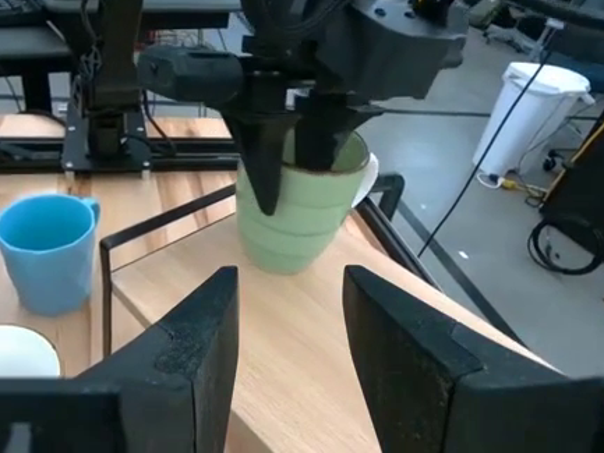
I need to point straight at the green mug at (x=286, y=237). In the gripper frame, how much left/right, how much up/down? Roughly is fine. It's 1 centimeter right and 8 centimeters down.
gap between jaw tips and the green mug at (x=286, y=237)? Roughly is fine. Roughly 21 centimeters.
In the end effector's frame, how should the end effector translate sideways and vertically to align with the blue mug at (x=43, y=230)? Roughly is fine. The gripper should go 23 centimeters left and 13 centimeters down.
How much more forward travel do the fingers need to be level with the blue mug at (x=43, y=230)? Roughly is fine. I'd say 33 centimeters.
